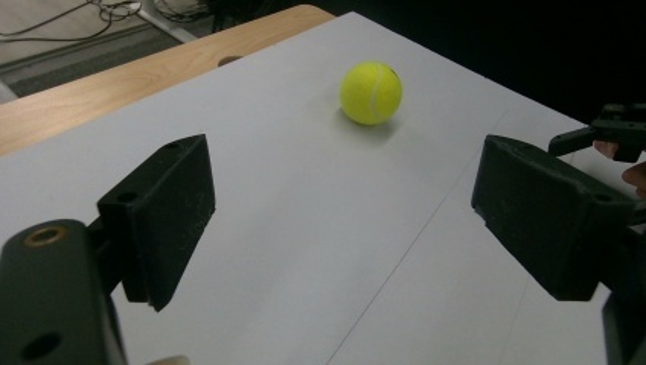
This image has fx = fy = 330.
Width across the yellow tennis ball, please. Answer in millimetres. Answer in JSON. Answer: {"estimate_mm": 63}
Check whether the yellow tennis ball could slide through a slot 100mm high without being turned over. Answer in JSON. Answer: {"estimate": true}
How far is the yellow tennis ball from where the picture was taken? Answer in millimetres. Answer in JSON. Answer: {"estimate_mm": 328}
